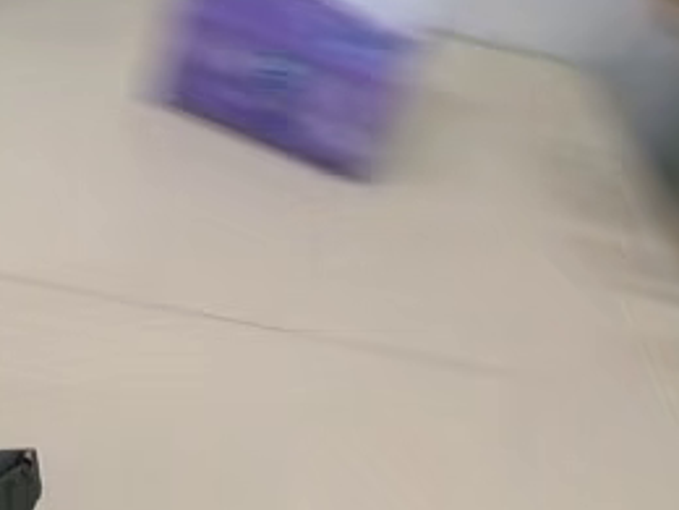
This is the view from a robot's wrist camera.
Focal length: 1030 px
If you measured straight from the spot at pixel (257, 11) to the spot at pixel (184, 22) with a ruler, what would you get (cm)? 4.0
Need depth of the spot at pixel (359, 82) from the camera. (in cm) 56.4
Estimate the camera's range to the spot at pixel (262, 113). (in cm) 57.0
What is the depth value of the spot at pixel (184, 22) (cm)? 56.7
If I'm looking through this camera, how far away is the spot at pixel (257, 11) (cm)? 56.6
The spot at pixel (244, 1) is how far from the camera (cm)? 56.7
